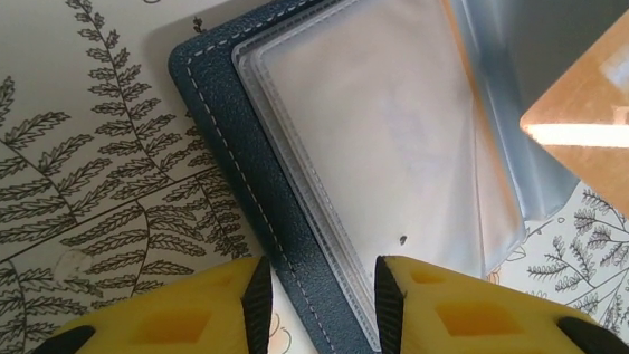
Input: For alignment with the card holder @ [219, 116], what lateral step should the arm take, in millimeters?
Output: Centering the tool tip on the card holder @ [219, 116] calls for a sideways translation of 23 mm to the left.
Input: Say how far the tool tip is from the credit card @ [616, 150]. Answer in millimeters.
Output: The gap between the jaw tips and the credit card @ [616, 150] is about 79 mm.
Input: Figure out if the end effector must move up or down in its own image frame to point at the card holder @ [219, 116].
Output: In this camera frame, the fingers aim at the card holder @ [219, 116] once they move up.
